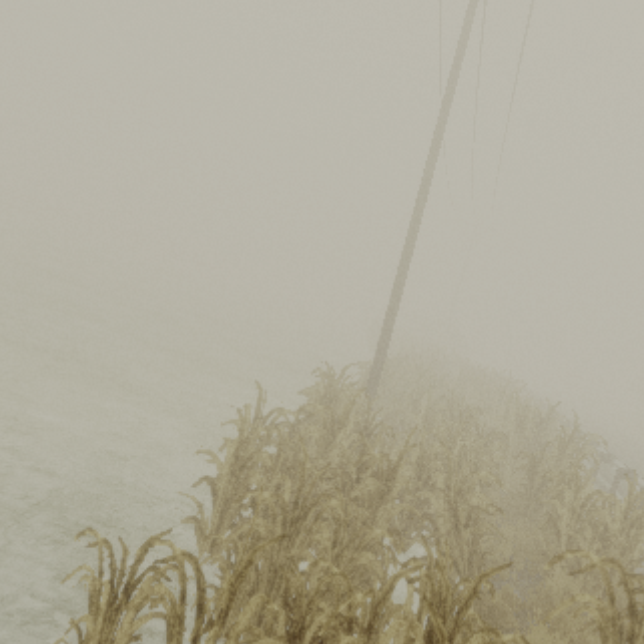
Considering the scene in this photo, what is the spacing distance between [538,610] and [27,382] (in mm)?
9121

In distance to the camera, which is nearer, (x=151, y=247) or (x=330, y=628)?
(x=330, y=628)

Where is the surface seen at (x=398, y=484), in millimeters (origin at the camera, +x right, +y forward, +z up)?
(803, 6708, -1691)

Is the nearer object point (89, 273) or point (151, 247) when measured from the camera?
point (89, 273)

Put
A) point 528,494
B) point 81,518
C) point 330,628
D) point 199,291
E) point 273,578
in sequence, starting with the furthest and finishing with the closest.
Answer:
1. point 199,291
2. point 528,494
3. point 81,518
4. point 273,578
5. point 330,628

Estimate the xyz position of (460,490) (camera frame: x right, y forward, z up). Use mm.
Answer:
(1701, 7842, -2056)

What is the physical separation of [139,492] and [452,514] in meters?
3.97

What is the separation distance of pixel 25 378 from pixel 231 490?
6.82 m

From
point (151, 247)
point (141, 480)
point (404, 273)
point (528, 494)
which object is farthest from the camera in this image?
point (151, 247)

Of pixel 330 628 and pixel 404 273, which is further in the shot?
pixel 404 273

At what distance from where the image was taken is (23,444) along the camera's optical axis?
28.7 ft

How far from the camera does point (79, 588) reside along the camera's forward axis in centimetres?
589

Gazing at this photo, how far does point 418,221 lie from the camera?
1527 centimetres

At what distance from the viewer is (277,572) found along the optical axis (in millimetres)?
5448

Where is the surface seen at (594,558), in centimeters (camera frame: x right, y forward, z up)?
(182, 426, -158)

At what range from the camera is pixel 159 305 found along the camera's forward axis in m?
29.1

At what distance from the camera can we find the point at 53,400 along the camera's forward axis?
11.0 meters
